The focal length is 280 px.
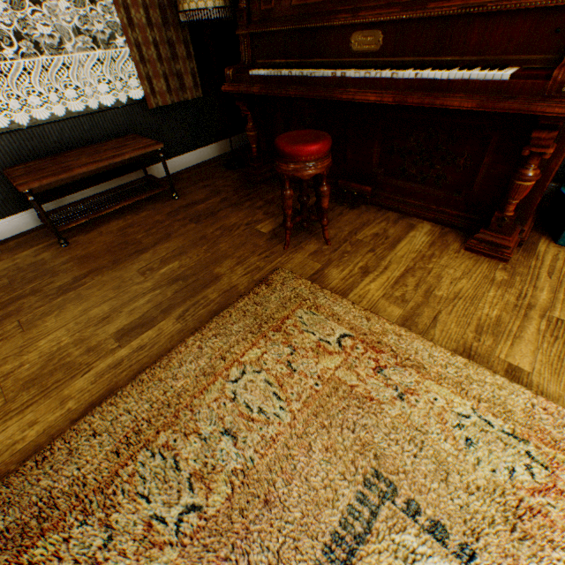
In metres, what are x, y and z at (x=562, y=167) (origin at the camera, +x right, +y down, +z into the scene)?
(2.21, -0.91, 2.23)

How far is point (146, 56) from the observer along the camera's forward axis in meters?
2.83

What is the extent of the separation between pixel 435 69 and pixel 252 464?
2238mm

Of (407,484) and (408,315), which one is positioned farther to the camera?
(408,315)

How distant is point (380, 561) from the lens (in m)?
0.87

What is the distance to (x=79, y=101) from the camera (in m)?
2.94

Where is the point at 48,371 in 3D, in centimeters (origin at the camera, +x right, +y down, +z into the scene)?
(-126, 48, 152)

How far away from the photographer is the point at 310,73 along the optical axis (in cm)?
202

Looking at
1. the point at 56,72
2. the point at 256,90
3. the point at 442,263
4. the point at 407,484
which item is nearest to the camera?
the point at 407,484

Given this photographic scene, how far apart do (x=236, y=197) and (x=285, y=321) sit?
181cm

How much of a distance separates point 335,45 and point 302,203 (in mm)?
1138

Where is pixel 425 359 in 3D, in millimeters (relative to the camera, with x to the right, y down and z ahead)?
(690, 371, 1358)

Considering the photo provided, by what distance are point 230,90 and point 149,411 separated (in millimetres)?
2612

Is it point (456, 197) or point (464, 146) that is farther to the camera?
point (456, 197)

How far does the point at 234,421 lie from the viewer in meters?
1.21

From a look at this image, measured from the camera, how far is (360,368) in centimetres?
136

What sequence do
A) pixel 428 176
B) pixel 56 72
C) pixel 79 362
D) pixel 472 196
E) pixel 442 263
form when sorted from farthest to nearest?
pixel 56 72 → pixel 428 176 → pixel 472 196 → pixel 442 263 → pixel 79 362

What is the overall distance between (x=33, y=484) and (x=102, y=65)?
60.7 feet

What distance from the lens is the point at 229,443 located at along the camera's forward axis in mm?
1142

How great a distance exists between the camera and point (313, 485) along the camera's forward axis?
1028mm

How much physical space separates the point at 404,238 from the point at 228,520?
201cm

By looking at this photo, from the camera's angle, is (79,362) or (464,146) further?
(464,146)

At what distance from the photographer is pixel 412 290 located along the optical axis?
1760mm
